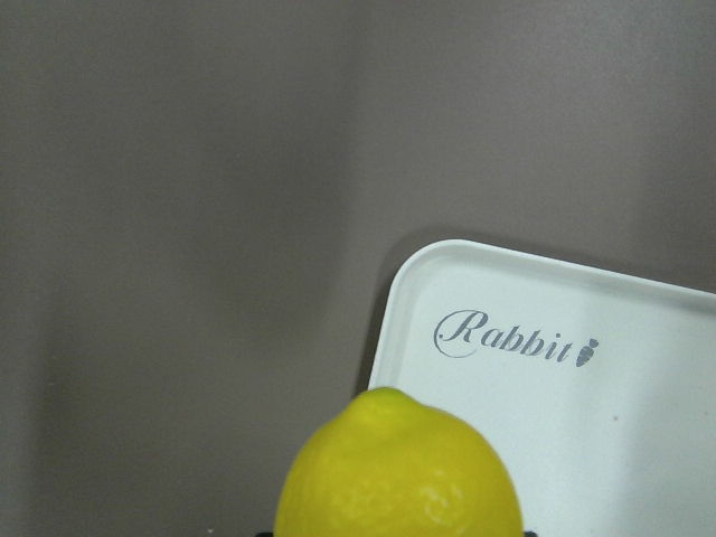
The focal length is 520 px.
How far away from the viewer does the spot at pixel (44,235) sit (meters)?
approx. 0.285 meters
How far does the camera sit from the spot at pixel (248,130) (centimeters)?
approx. 28.2 centimeters
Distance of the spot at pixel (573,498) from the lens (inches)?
approx. 11.2 inches
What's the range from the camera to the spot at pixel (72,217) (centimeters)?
approx. 28.5 centimeters
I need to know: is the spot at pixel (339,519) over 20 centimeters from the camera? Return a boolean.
false
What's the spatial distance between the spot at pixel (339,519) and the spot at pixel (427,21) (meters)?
approx. 0.250 meters
